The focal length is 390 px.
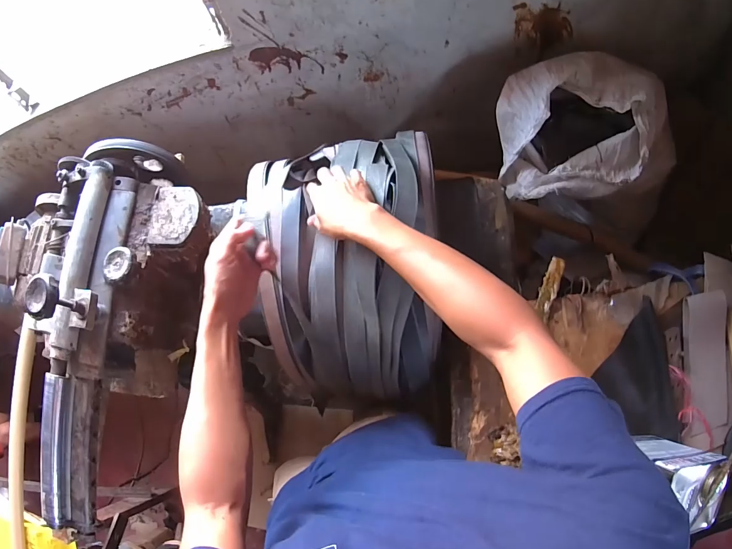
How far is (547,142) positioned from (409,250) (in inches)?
21.52

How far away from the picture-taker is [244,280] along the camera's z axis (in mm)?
434

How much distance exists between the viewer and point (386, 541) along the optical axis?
0.834 feet

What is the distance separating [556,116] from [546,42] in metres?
0.221

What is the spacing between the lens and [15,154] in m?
0.840

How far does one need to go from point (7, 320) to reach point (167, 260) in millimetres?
787

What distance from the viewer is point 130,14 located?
0.676m

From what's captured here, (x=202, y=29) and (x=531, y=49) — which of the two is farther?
(x=531, y=49)

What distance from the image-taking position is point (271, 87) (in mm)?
846

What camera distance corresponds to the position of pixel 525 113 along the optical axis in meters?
0.696

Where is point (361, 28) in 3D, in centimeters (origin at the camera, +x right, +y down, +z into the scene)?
(1.0, -51.1, 69.2)

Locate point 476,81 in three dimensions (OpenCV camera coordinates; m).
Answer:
(0.315, -0.507, 0.916)

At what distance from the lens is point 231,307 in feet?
1.366

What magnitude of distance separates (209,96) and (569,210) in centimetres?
102.4

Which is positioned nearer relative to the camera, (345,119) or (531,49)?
(531,49)

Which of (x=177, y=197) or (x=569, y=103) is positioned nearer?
(x=177, y=197)

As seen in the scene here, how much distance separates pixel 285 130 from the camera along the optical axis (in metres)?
1.053

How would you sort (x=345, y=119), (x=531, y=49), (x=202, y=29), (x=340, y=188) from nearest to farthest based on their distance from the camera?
1. (x=340, y=188)
2. (x=202, y=29)
3. (x=531, y=49)
4. (x=345, y=119)

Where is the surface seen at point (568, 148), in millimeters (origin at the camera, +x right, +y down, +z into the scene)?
(459, -269, 741)

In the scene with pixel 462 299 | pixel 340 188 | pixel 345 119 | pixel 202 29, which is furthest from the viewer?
pixel 345 119

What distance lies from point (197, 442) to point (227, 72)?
778 millimetres

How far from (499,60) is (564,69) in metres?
0.215

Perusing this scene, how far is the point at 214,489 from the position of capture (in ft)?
1.055
